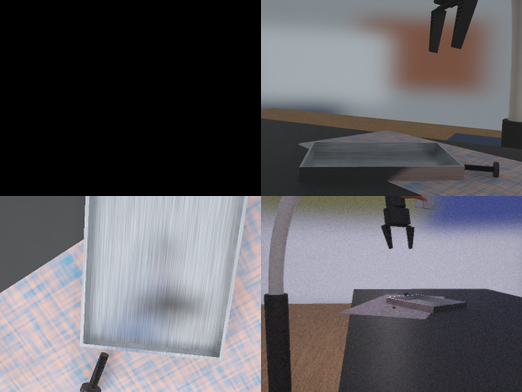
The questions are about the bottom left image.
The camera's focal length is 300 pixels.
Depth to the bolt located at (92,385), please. 340 mm.
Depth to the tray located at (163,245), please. 321 mm.
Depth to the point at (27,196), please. 333 mm.
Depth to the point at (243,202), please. 288 mm.
